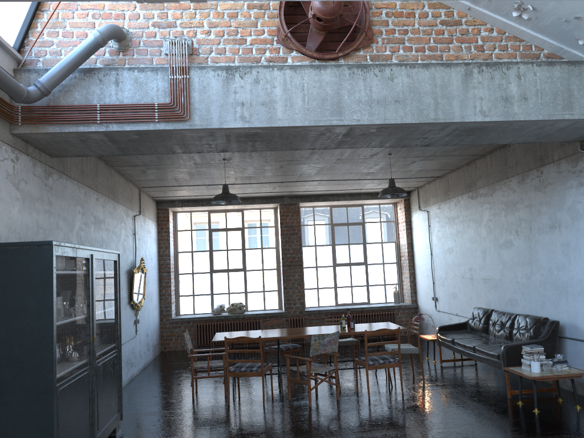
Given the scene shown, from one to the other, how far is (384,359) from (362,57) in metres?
4.42

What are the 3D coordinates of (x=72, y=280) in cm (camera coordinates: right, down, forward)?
(-217, 61, 499)

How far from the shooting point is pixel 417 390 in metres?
7.68

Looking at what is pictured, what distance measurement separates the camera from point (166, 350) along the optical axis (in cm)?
1298

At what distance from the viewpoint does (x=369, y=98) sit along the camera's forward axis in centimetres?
539

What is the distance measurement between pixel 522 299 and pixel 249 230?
7.80 metres

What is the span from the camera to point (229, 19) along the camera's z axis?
546cm

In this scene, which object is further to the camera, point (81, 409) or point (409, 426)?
point (409, 426)

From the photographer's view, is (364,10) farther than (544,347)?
No

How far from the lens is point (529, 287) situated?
8.17 meters

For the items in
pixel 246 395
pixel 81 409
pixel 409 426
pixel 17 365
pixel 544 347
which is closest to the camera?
pixel 17 365

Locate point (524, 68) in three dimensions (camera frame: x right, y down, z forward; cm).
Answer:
(257, -167, 559)

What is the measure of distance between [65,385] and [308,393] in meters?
3.51

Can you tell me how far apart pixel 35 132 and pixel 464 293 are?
869 centimetres

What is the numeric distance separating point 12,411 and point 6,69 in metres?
3.18

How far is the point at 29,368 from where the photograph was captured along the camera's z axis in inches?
170

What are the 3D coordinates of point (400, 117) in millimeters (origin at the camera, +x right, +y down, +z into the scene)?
(1161, -1088, 5404)

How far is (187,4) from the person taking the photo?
544 cm

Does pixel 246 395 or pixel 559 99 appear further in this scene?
pixel 246 395

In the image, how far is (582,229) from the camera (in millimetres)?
6837

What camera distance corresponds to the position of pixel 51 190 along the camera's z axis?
19.9ft

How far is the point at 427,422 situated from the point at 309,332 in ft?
8.55

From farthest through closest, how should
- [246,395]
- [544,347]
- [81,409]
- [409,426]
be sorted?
[246,395]
[544,347]
[409,426]
[81,409]
